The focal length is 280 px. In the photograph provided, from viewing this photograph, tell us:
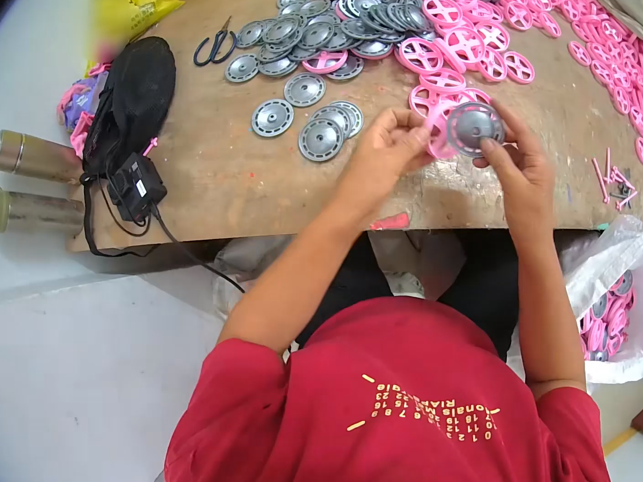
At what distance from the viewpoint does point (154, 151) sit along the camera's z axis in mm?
378

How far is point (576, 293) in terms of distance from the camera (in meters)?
0.258

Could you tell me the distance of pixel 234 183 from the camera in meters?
0.357

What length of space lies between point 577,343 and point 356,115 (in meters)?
0.395

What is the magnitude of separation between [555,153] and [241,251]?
2.924 feet

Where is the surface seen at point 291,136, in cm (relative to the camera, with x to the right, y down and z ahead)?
(-4.3, -13.9, 35.5)

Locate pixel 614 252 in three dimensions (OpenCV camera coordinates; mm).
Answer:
(398, 8, 224)

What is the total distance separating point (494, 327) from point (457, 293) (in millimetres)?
134

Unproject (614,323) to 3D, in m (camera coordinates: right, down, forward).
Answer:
(0.624, 0.173, 0.329)

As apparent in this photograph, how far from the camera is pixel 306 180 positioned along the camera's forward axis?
35.0cm

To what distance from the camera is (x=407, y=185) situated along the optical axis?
338 millimetres

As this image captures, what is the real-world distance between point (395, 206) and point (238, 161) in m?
0.217

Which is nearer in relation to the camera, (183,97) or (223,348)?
(223,348)

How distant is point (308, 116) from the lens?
1.155 ft

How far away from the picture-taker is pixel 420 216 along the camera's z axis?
0.335m

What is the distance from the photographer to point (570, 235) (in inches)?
15.75

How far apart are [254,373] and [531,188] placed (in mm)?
304

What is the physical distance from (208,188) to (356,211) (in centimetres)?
22.9

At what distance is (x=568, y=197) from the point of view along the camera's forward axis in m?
0.309
